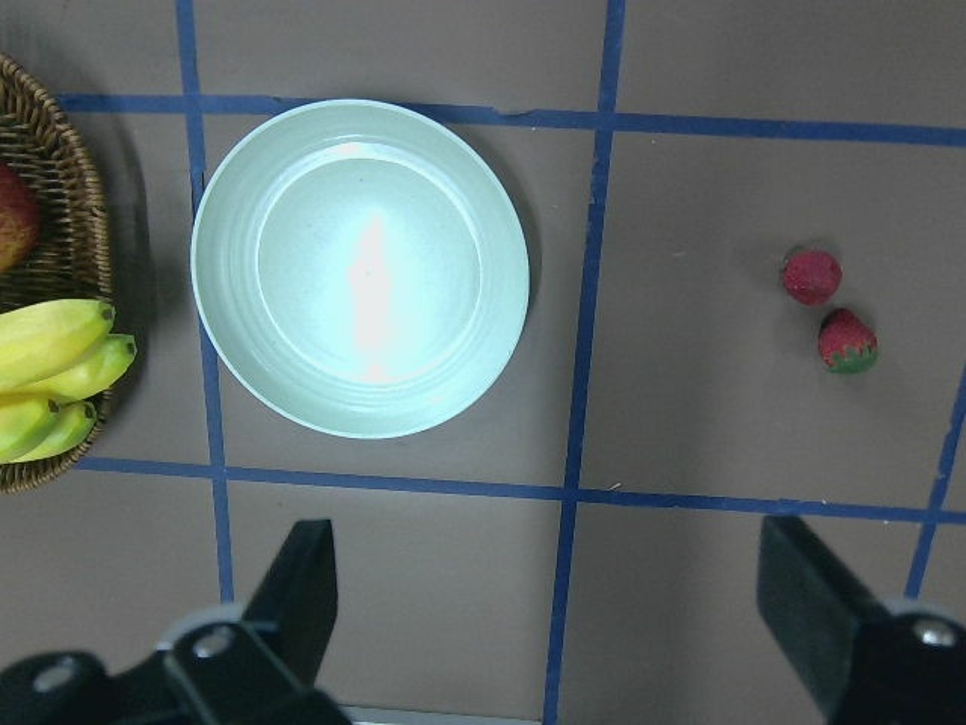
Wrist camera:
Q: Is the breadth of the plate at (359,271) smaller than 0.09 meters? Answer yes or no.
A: no
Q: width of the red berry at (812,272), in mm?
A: Best guess: 31 millimeters.
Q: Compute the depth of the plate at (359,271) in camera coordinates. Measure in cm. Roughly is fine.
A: Depth: 43 centimeters.
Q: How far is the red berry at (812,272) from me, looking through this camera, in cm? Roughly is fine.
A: I'd estimate 40 centimeters.
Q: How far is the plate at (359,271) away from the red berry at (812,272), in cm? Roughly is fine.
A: roughly 26 centimeters
